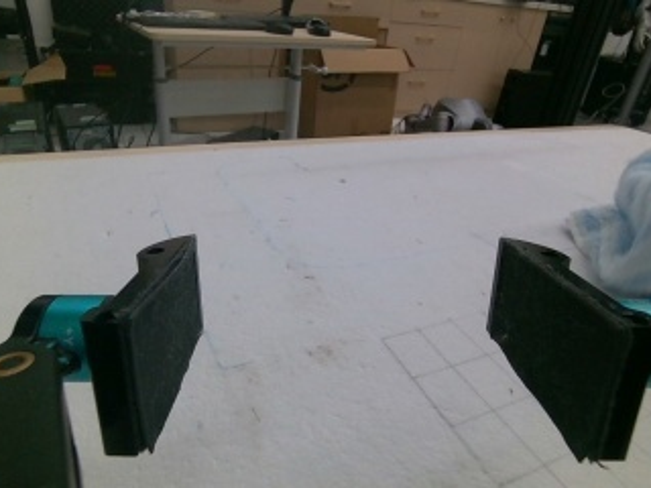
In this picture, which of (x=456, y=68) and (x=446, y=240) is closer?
(x=446, y=240)

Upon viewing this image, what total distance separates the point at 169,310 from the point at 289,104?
2.035 meters

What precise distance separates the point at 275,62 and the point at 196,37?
1015 mm

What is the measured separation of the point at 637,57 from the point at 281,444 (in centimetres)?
388.5

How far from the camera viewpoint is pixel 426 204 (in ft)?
1.096

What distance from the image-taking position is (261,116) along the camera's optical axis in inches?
92.43

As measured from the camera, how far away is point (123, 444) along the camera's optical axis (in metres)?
0.068

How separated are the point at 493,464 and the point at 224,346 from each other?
10.9cm

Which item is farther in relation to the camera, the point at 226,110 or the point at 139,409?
the point at 226,110

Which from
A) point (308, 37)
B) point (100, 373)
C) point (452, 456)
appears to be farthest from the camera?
point (308, 37)

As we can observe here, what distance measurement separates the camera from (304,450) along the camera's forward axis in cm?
14.7

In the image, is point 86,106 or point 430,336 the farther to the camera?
point 86,106

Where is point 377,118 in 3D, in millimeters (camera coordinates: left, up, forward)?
(-299, 731, 2597)

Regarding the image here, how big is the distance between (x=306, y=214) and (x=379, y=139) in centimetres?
20.7

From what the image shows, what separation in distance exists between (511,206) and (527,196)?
3.4 cm

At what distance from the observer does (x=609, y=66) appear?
10.558 feet

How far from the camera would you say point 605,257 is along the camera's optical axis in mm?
266

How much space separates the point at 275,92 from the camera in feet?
6.518

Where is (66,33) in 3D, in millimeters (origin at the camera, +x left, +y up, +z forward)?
(1373, 1115, 2250)

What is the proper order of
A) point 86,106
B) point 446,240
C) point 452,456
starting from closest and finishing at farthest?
point 452,456, point 446,240, point 86,106

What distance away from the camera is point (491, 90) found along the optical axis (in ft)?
10.397

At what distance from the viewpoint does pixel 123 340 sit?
6.4 cm

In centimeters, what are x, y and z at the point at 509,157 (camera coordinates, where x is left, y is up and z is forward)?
(-18.8, 8.9, 46.1)
